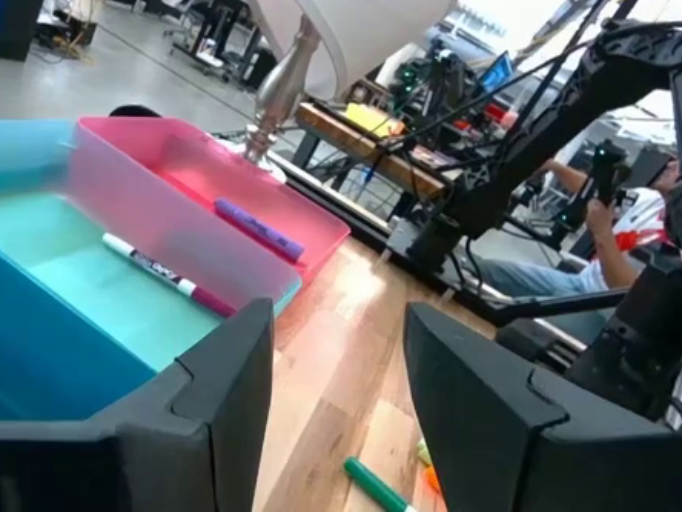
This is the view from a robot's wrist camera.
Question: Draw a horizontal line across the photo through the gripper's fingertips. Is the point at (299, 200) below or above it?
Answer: Above.

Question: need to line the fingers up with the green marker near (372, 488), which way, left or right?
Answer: Right.

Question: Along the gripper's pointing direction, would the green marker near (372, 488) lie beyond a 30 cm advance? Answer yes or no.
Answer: No.

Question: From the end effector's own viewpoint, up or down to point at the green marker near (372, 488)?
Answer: Down.

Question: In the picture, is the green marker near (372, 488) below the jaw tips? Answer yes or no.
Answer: Yes.

